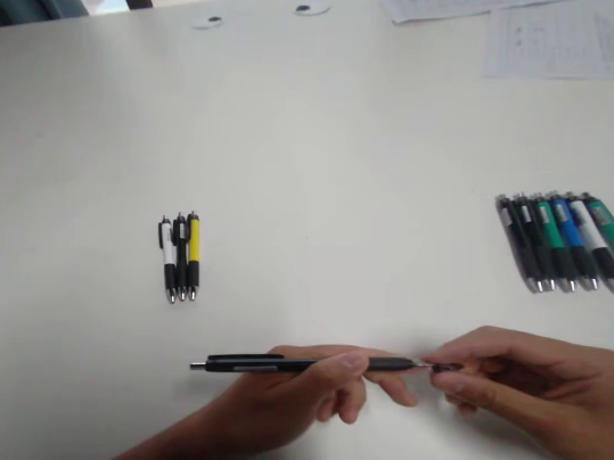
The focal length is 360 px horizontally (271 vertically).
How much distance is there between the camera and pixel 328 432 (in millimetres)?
228

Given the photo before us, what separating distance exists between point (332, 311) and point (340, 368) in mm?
148

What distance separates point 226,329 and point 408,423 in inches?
6.67

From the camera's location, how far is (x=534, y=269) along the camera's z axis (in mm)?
338

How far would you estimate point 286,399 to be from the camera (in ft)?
0.577

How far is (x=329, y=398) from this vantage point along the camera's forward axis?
0.745ft

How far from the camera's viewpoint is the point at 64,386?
9.42 inches

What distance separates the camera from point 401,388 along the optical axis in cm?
20.6

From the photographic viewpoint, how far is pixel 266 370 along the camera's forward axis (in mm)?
188

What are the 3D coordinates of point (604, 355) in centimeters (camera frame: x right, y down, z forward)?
(15.2, 8.7, 19.3)

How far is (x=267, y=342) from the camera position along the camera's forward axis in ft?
0.917

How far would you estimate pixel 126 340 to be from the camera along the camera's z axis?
279 millimetres

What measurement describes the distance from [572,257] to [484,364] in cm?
18.4

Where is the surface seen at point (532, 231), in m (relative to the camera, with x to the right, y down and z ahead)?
(0.205, 0.007, 0.372)

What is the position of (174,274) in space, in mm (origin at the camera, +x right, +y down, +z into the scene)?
(-129, 56, 331)
